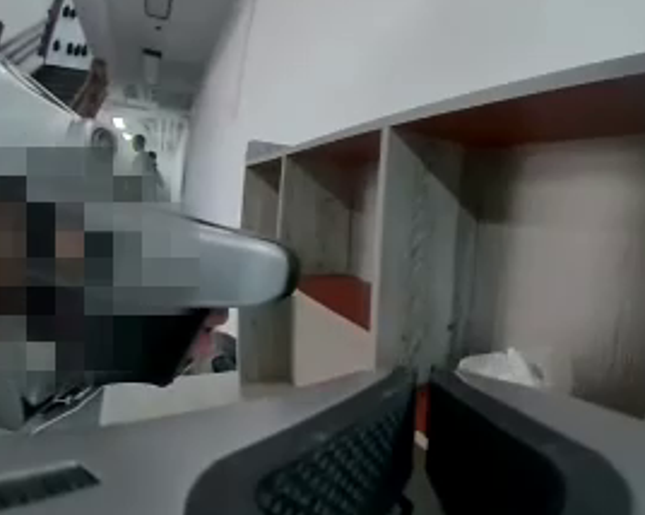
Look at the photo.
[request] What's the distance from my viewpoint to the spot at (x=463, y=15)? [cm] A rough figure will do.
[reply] about 39 cm
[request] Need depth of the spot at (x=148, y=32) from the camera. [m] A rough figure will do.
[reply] about 3.34 m
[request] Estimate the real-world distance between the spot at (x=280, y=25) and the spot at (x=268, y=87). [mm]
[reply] about 245 mm
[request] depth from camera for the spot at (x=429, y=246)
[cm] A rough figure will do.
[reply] about 37 cm
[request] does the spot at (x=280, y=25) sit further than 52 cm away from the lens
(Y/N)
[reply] Y
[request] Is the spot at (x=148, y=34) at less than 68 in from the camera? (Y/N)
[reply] N
